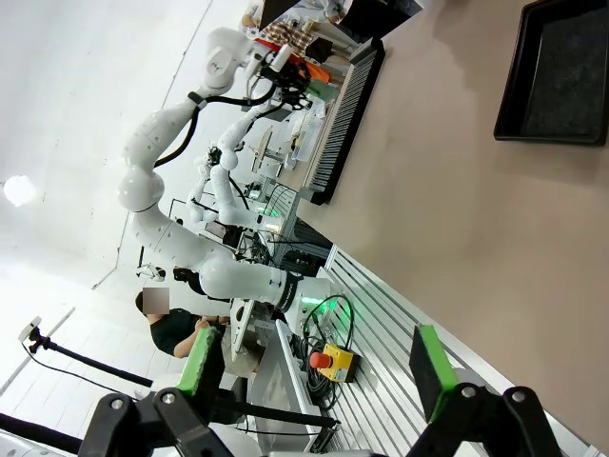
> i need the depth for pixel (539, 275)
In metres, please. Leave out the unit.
0.250
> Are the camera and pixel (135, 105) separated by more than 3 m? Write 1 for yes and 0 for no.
1
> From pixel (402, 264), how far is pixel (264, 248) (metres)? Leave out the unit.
1.828
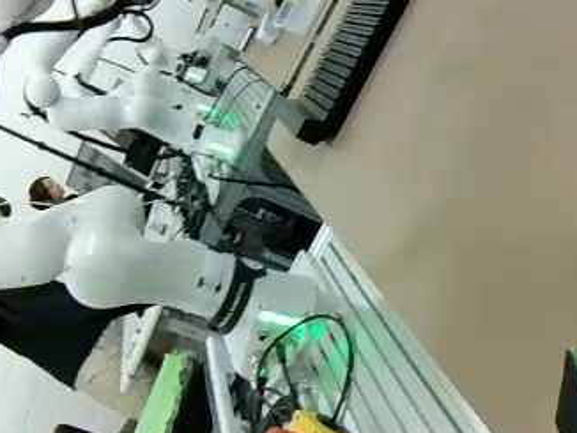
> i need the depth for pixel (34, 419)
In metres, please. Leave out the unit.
3.292
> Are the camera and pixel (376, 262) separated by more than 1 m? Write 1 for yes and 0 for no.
0
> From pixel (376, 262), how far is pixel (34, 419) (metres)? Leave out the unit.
3.288
